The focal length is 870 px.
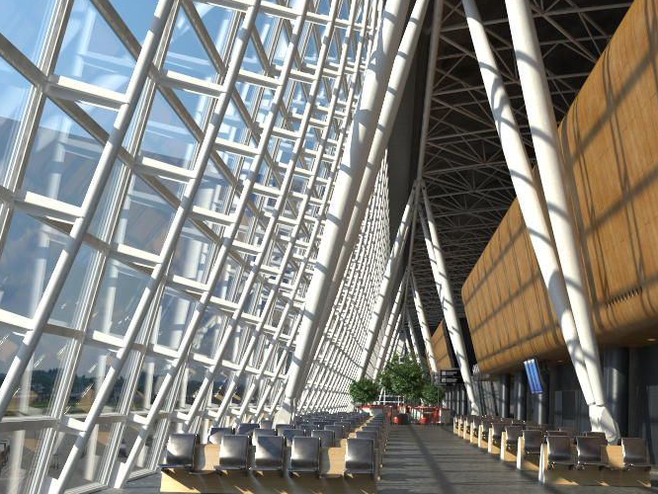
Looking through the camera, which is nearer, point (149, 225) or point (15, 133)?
point (15, 133)

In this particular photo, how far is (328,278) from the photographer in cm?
2031

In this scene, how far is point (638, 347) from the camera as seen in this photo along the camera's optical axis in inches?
914

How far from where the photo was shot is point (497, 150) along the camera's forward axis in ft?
186

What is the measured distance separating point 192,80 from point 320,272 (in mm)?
9588

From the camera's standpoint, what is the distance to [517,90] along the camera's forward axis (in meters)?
46.0

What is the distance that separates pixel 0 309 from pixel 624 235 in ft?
41.1

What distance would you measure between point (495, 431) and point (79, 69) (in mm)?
18275

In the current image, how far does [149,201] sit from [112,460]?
161 inches

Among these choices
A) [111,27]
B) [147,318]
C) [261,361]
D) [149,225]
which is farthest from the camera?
[261,361]

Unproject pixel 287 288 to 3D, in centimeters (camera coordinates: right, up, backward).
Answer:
(-104, -104, -2159)

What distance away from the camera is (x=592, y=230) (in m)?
19.3

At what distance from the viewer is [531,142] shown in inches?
2049

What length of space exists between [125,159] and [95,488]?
4.99 metres

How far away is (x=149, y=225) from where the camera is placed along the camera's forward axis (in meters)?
12.4

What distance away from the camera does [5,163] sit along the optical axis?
319 inches

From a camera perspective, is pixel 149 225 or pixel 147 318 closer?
pixel 149 225

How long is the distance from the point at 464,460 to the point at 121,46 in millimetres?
14276

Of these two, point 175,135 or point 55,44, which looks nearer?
point 55,44

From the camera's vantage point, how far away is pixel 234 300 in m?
18.9

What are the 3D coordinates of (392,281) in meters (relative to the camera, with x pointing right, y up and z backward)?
(4.11, -2.22, -56.46)

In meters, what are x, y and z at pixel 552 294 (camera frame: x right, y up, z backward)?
(5.64, -1.21, -21.99)

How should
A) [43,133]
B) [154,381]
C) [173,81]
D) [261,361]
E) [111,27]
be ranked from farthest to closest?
[261,361] → [154,381] → [173,81] → [111,27] → [43,133]
